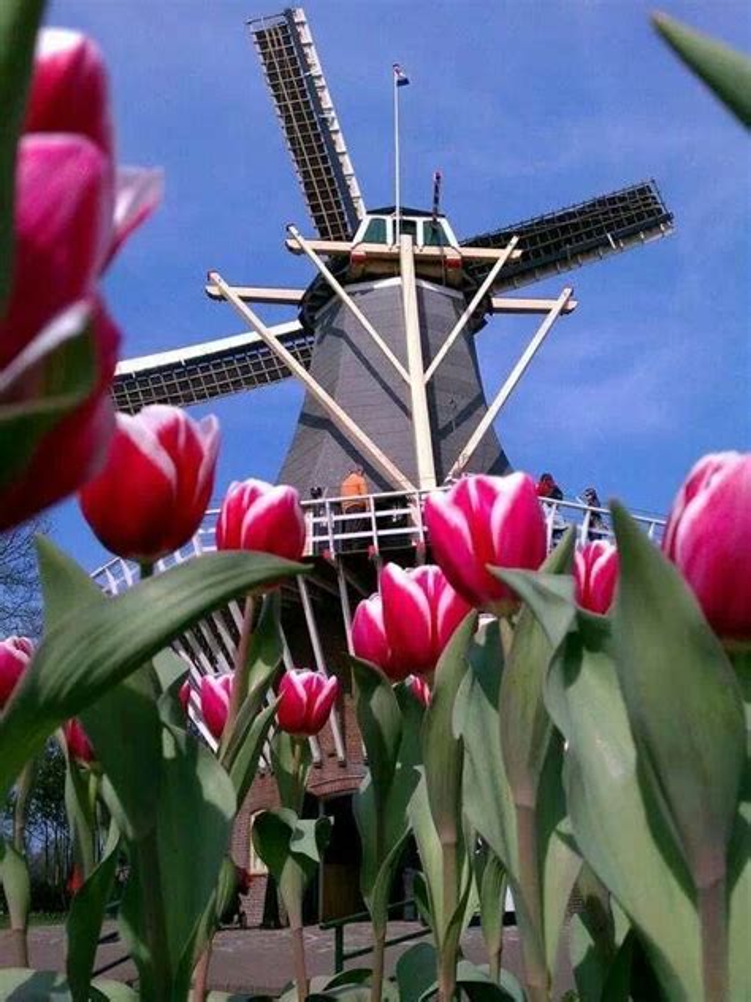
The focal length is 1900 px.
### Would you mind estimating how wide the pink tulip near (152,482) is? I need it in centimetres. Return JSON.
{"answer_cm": 4.6}

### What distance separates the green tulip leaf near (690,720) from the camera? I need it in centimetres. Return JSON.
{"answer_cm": 72.9}

